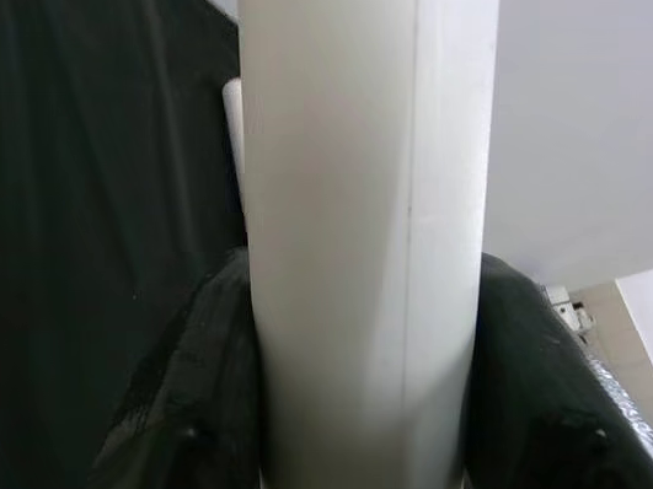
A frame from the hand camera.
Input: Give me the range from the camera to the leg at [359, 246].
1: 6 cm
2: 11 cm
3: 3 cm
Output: 1
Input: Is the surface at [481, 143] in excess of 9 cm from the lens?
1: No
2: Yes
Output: 1
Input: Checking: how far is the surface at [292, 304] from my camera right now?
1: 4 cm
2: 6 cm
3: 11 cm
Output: 2
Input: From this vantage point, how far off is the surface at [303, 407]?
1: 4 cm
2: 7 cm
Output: 2
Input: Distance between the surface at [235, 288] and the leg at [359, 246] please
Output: 2 cm
